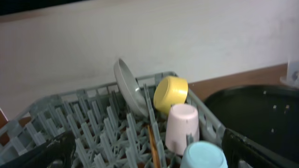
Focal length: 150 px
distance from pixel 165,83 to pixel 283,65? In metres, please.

Roughly 0.616 metres.

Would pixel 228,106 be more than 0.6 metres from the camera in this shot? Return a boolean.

false

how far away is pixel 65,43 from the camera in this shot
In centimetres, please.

Around 55.7 centimetres.

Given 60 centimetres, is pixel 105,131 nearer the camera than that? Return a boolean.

true

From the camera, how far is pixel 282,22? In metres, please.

About 0.618 metres from the camera.

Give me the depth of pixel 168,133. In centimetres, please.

Looks like 31.3 centimetres.

